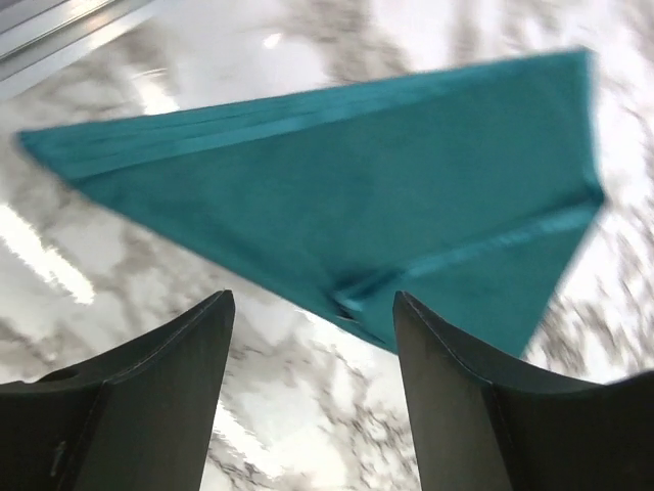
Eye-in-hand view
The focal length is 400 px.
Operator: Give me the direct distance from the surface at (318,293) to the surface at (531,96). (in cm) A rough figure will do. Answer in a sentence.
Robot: The surface at (531,96) lies at a distance from the surface at (318,293) of about 26 centimetres.
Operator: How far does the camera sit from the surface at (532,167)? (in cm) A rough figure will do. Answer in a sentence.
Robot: The surface at (532,167) appears at a camera distance of 37 centimetres.
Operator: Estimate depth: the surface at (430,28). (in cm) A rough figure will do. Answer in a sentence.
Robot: Relative to the camera, the surface at (430,28) sits at a depth of 31 centimetres.
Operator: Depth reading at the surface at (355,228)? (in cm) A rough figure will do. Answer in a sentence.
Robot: Measured from the camera, the surface at (355,228) is 31 centimetres away.
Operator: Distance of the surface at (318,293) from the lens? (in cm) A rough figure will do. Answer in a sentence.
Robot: The depth of the surface at (318,293) is 30 centimetres.
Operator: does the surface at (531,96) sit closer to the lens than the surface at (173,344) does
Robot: no
